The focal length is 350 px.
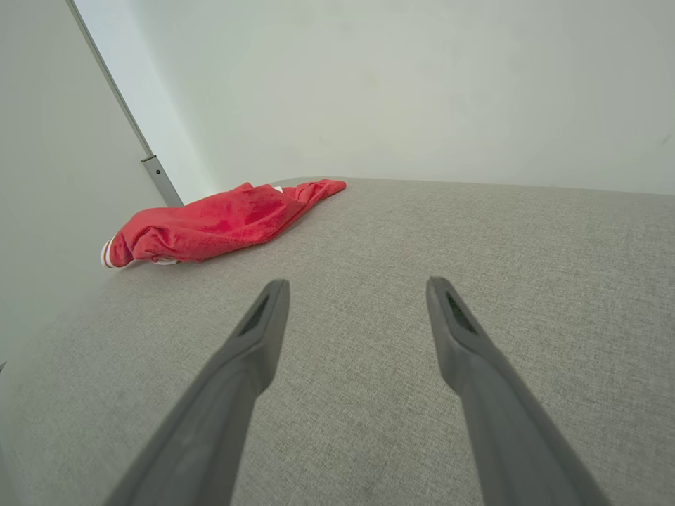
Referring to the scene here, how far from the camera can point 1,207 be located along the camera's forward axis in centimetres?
86.8

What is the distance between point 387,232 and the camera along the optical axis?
1.118 feet

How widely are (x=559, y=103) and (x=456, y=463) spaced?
0.49 meters

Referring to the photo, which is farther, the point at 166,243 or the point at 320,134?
the point at 320,134

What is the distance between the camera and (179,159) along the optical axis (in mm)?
1142

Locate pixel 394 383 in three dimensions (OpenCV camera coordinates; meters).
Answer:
(0.032, 0.075, 0.191)

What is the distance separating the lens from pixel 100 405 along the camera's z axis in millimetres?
268

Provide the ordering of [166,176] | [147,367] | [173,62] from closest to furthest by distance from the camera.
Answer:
[147,367], [173,62], [166,176]

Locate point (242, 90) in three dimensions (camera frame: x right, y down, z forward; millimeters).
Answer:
(-221, -379, 861)

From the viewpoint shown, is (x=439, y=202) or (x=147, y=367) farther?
(x=439, y=202)

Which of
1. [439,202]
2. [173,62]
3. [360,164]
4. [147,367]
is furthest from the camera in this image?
[173,62]

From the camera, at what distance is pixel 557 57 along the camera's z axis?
428 mm

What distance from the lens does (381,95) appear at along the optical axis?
2.048 feet

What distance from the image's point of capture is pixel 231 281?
35.9 cm

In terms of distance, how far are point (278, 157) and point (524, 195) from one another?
0.68 m

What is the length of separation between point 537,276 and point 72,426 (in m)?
0.35

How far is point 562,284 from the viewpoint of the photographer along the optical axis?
0.691 feet

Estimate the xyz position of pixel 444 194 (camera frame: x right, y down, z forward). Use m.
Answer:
(0.120, -0.066, 0.388)

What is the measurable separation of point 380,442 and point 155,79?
1.18 metres

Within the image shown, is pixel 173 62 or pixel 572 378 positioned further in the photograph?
pixel 173 62

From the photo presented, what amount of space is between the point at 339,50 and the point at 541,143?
38.2cm

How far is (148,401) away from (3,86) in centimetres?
96.9

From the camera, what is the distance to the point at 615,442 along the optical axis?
0.418 feet
